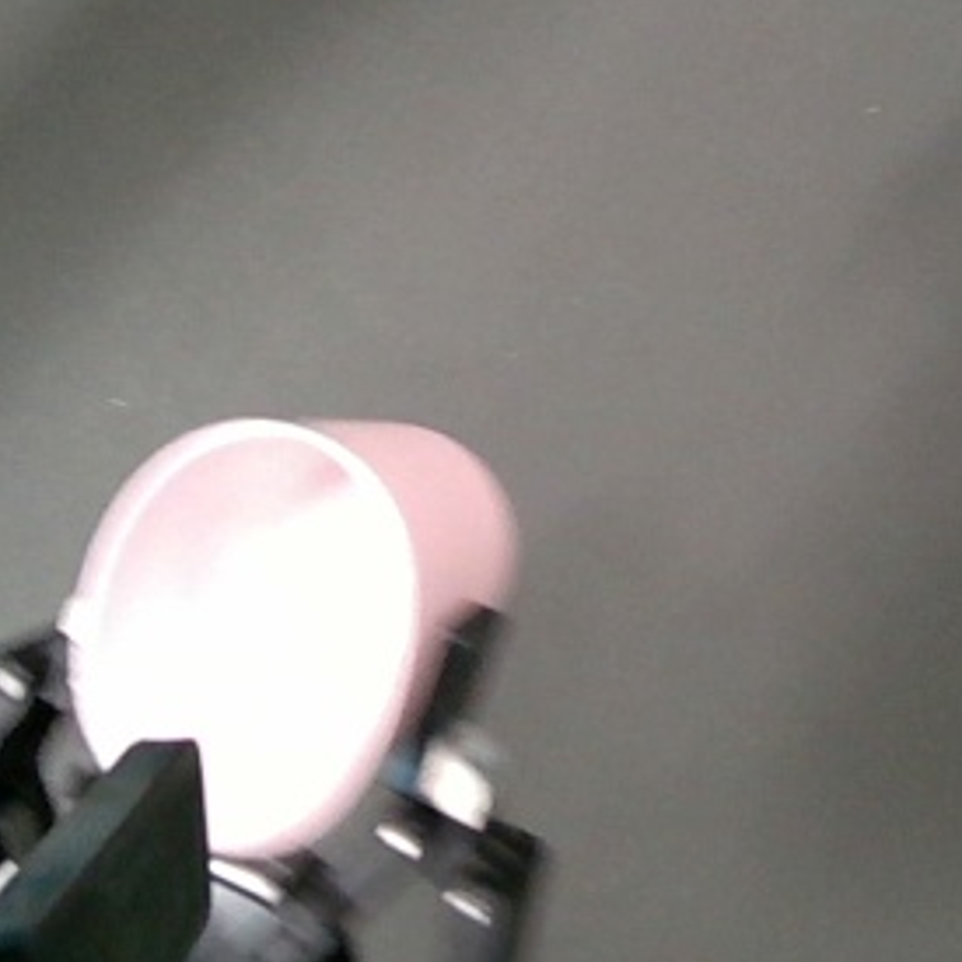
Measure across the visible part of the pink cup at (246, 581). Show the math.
Actual span: about 9.4 cm
Edge pixels: (120, 490), (418, 705)
Span in the image = sqrt((418 - 120)^2 + (705 - 490)^2) = 367 px
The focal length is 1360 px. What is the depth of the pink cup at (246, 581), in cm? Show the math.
Depth = focal length * actual span / span in the image = 1360 * 9.4 / 367 = 34.8 cm
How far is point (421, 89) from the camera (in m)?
0.630
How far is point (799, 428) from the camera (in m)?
0.641
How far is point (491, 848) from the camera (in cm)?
32.8
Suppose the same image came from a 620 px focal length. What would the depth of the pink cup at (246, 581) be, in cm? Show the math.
Depth = focal length * actual span / span in the image = 620 * 9.4 / 367 = 15.9 cm
